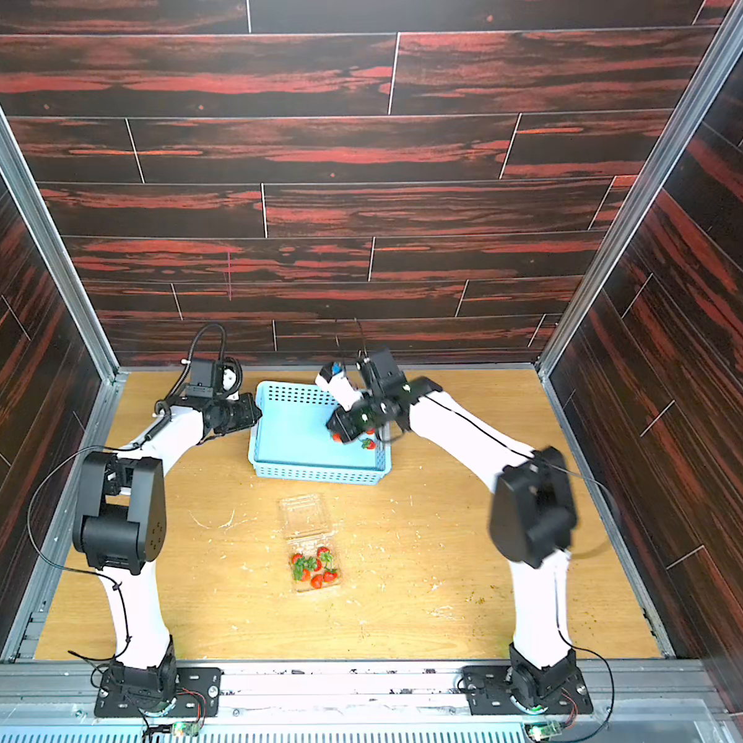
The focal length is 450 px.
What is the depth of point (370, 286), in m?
1.043
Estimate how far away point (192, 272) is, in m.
1.012
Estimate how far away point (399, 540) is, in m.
0.923
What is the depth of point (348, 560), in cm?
89.6
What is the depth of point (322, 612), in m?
0.839
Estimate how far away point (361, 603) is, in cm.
84.6
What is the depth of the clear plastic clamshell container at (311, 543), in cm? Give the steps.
Actual span: about 20.5 cm
Edges: (300, 494), (322, 592)
Span in pixels = sqrt((322 - 300)^2 + (592 - 494)^2) = 100 px
Depth = focal length * actual span / span in pixels = 450 * 20.5 / 100 = 92.2 cm
